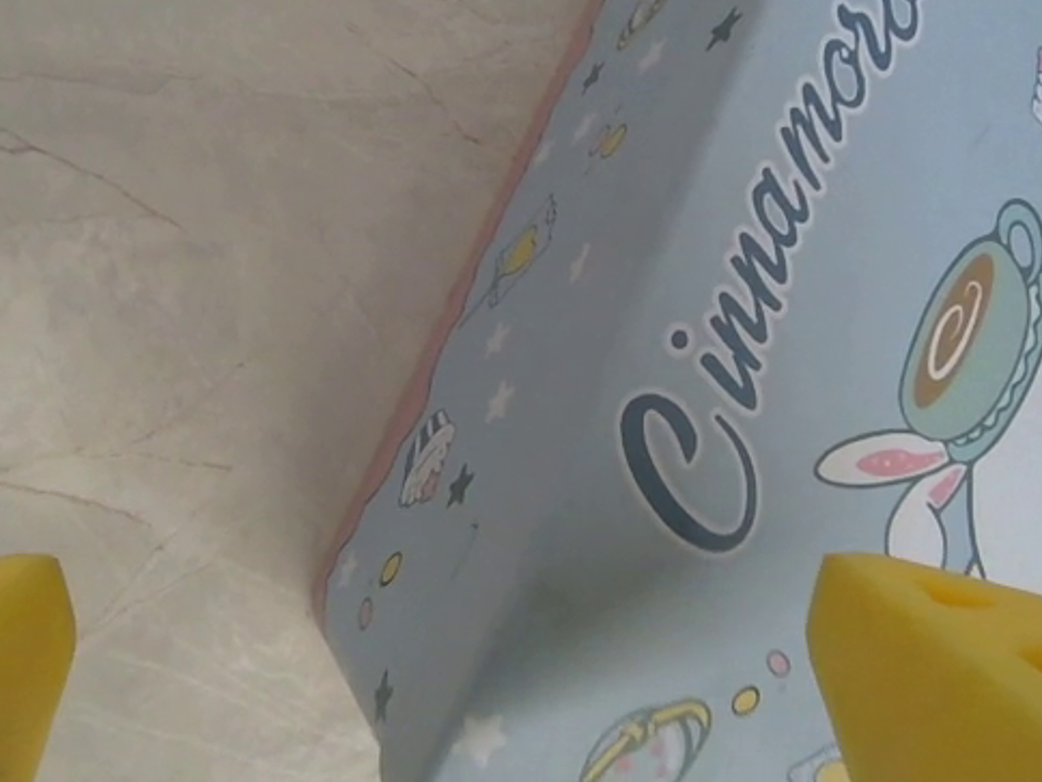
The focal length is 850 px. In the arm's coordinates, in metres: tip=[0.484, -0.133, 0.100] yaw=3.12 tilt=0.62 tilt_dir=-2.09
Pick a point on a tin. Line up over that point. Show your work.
Tin: pixel (791, 302)
Spot straight below the gripper: (311, 494)
Error right in the picture ≈ 0.046 m
Error up in the picture ≈ 0.034 m
Picture right, in the arm's axes = (cos(yaw), sin(yaw)) = (cos(3.12), sin(3.12)) = (-1.000, 0.022)
Picture up, in the arm's axes = (-sin(yaw), cos(yaw)) = (-0.022, -1.000)
Move = error right × picture right + error up × picture up = 0.046 × (-1.000, 0.022) + 0.034 × (-0.022, -1.000) = (-0.047, -0.033) m
Goal = tip + move = (0.484, -0.133) + (-0.047, -0.033) = (0.437, -0.166) m
Length of the move = √((-0.047)² + (-0.033)²) = 0.057 m
Lined up before the move (within 0.02 m)? 0.057 ≥ 0.02, so no
